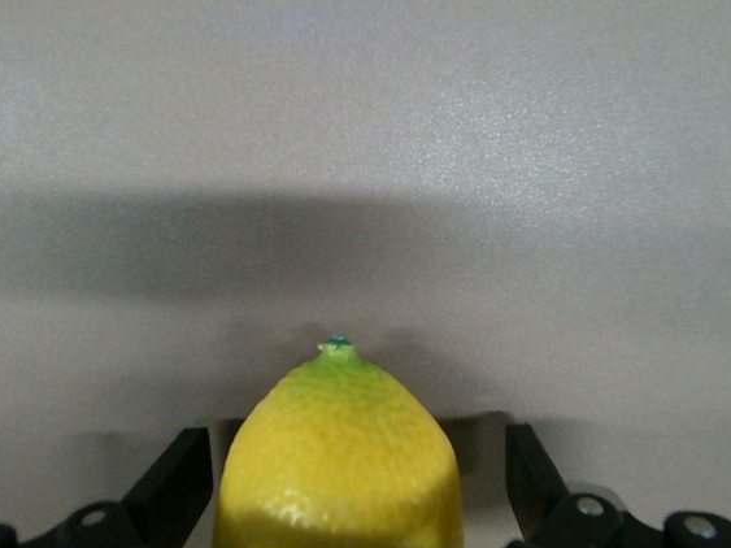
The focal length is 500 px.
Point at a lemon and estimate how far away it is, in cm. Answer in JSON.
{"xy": [342, 472], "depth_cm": 10.5}
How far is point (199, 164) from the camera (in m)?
0.14
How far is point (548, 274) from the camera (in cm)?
14.7
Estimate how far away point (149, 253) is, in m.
0.14
